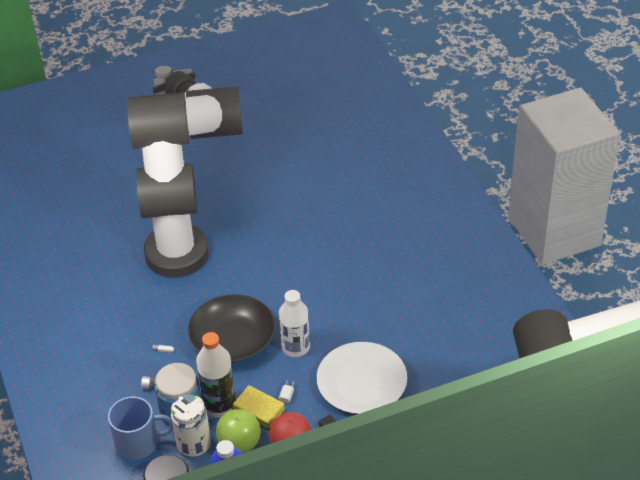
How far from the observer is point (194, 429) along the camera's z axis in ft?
8.182

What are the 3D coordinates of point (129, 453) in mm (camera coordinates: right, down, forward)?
(-358, 402, 2544)

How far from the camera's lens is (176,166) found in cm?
273.7

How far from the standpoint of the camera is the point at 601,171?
12.085 ft

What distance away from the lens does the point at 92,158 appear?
314.8 cm

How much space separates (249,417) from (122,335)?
0.389 metres

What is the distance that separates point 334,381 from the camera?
2665 mm

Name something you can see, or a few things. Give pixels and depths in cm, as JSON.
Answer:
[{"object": "jar", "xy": [190, 425], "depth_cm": 248.7}, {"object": "bowl", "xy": [233, 325], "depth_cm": 277.6}]

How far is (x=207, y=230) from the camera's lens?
9.756ft

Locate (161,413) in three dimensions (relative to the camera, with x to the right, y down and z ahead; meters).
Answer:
(-0.305, 0.333, 2.599)

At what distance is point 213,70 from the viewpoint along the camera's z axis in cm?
335.9

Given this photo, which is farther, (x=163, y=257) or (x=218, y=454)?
(x=163, y=257)

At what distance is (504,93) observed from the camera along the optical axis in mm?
4406

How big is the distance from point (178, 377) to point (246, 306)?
286mm

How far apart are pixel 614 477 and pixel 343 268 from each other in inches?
32.76

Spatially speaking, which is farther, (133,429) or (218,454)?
(133,429)

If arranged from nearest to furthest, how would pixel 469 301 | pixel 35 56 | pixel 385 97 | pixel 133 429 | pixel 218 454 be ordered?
pixel 218 454, pixel 133 429, pixel 469 301, pixel 385 97, pixel 35 56

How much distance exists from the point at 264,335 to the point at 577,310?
4.287 feet
